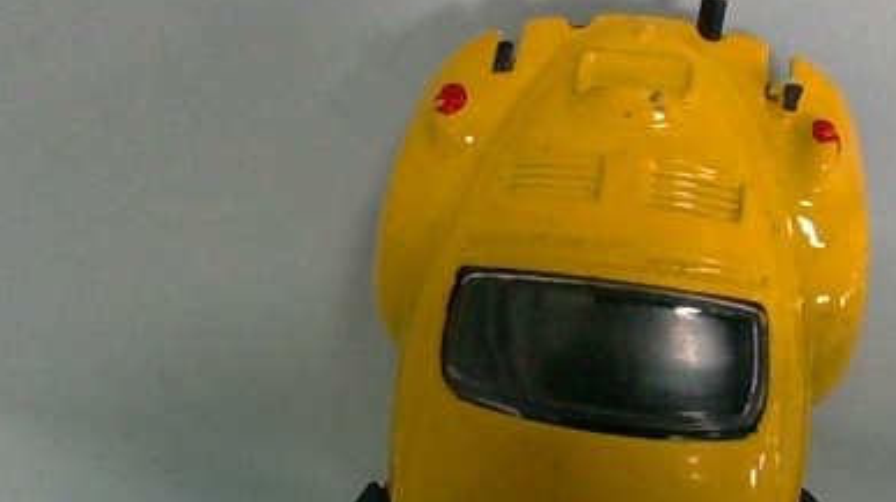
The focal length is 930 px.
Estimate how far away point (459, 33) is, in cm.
10.2
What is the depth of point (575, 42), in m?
0.081
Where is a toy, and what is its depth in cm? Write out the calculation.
Pixel: (621, 248)
Edges: (394, 410), (809, 410)
Span in the image = 809 - 394 = 415 px
Actual span ~ 3.5 cm
Depth = focal length * actual span / span in the image = 930 * 3.5 / 415 = 7.8 cm
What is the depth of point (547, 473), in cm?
7.3
